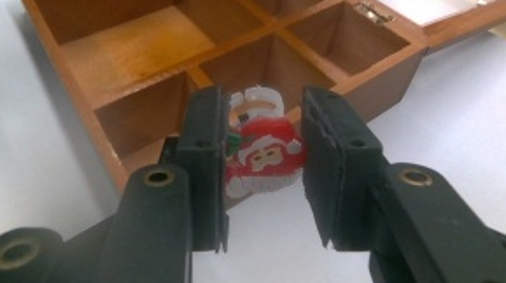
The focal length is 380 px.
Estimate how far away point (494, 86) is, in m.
0.271
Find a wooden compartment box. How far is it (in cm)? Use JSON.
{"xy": [179, 2], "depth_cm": 34.0}
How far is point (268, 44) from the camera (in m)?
0.241
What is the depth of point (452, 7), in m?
0.304
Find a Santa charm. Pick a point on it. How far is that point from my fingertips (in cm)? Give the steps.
Where the fingertips would meet: at (258, 116), depth ≈ 11.2 cm
Santa charm: at (267, 154), depth ≈ 9.1 cm
Forward = object depth − fingertip depth = 9.1 − 11.2 = -2.1 cm
Right of the fingertips ≈ 0.0 cm
Down from the fingertips ≈ 0.8 cm
Total distance = √(forward² + right² + down²) = √((-2.1)² + 0.0² + 0.8²) = 2.2 cm
